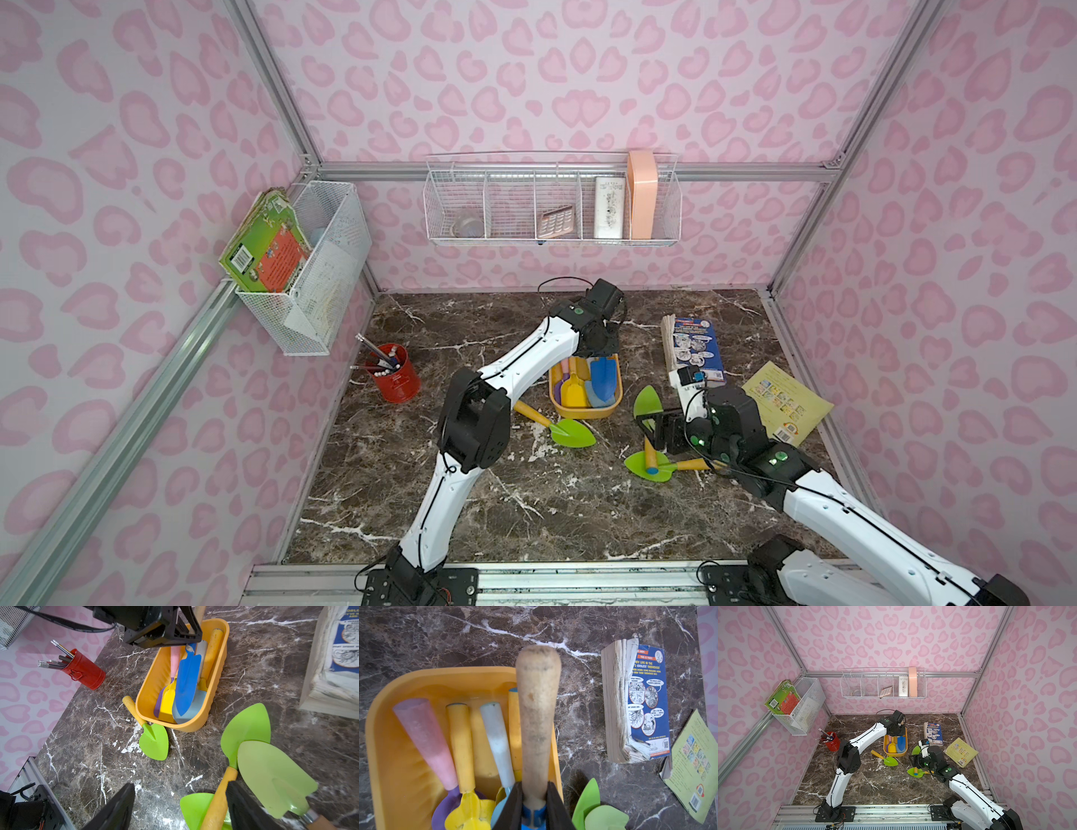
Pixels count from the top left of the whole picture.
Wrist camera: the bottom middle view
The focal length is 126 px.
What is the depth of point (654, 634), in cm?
27.6
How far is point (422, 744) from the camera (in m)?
0.119
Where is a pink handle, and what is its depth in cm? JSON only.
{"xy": [424, 738], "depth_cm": 11.9}
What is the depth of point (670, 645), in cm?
28.9
